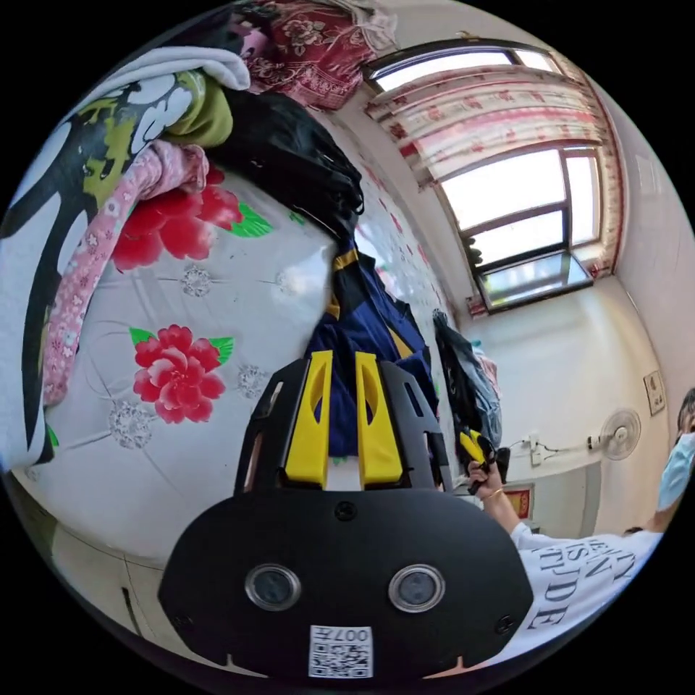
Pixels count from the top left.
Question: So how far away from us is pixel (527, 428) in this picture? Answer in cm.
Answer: 139.0 cm

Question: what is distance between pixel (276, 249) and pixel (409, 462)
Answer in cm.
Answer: 27.1 cm

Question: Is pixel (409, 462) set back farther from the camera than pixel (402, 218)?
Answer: No

